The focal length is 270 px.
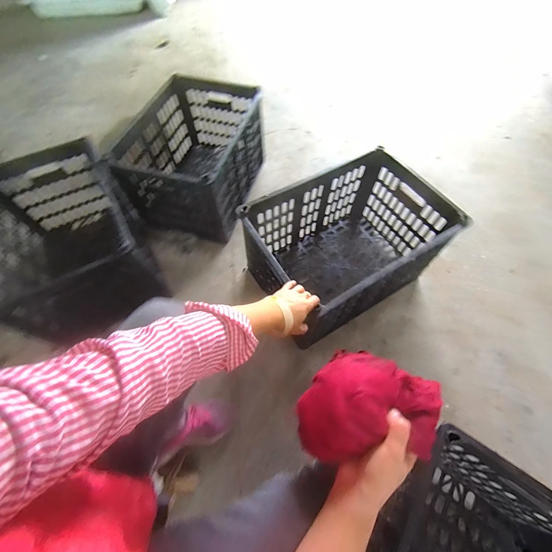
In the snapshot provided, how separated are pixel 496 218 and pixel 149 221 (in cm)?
130.9

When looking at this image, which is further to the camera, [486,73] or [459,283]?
[486,73]

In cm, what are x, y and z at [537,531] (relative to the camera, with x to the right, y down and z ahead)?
(53.5, 52.3, 55.9)

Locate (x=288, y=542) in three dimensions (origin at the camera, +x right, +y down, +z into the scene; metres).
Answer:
(0.014, 0.296, 0.303)

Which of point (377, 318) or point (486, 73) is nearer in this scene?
point (377, 318)

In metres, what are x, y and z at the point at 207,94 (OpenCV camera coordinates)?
(-0.261, -0.686, 1.033)

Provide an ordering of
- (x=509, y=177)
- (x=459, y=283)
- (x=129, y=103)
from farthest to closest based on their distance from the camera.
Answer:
(x=129, y=103) > (x=509, y=177) > (x=459, y=283)

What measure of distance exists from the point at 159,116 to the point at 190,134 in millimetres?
196

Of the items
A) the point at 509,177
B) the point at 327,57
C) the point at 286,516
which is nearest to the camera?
the point at 286,516

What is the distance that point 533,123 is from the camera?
4.363 ft

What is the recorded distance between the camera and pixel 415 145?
1.198m

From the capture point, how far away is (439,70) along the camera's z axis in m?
1.604

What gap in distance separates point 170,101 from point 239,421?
3.632ft

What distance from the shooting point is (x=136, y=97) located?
4.919ft

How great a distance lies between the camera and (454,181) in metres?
1.132

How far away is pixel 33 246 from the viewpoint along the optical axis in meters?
0.943

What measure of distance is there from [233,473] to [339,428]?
49.4 centimetres

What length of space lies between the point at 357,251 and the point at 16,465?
0.922 meters

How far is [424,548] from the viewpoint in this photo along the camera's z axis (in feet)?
1.875

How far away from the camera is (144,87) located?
1.538 metres

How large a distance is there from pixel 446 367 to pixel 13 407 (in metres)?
0.905

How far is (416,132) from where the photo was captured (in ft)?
4.036
